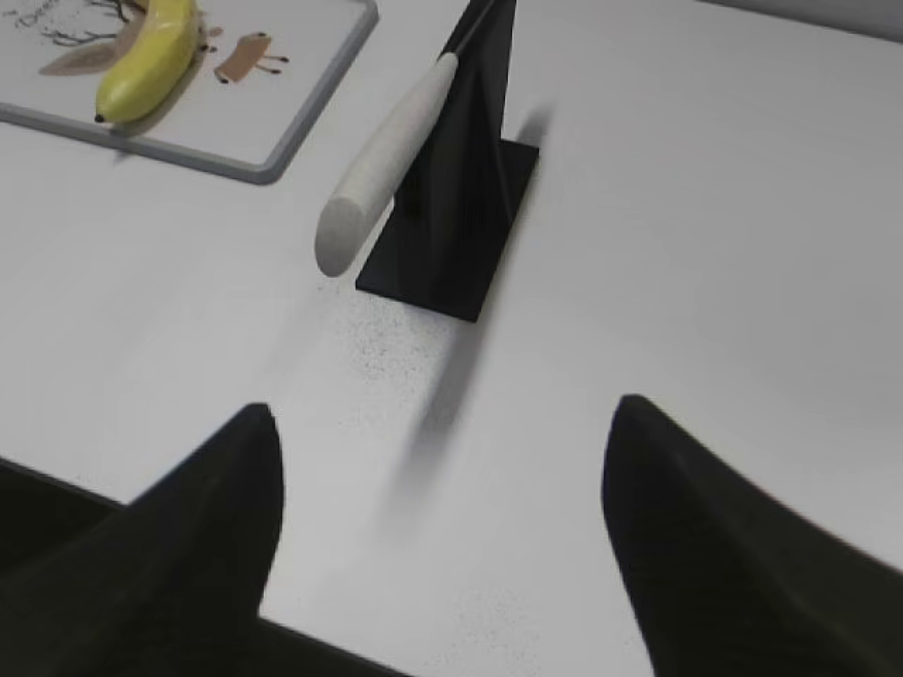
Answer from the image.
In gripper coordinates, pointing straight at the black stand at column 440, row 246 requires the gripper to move down.
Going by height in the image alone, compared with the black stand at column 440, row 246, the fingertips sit lower.
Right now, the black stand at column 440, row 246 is 0.280 m from the gripper tips.
